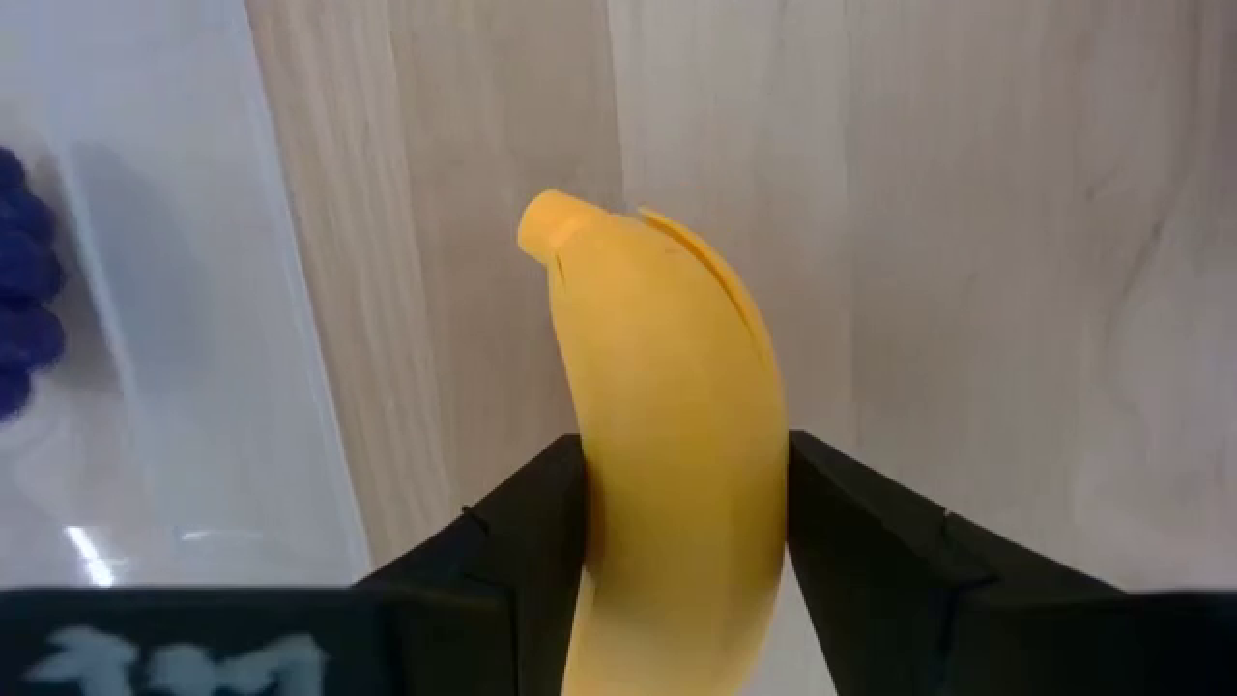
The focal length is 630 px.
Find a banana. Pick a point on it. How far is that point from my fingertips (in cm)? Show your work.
Where the fingertips would meet: pixel (682, 457), depth ≈ 10.9 cm
Banana: pixel (660, 327), depth ≈ 8.9 cm
Ahead = object depth - fingertip depth = 8.9 - 10.9 = -2.0 cm
Right of the fingertips ≈ -0.5 cm
Down from the fingertips ≈ -2.2 cm
Straight-line distance = √(ahead² + right² + down²) = √((-2.0)² + (-0.5)² + (-2.2)²) = 3.0 cm
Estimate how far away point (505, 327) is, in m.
0.143
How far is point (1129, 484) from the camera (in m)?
0.137
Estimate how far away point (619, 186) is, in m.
0.135
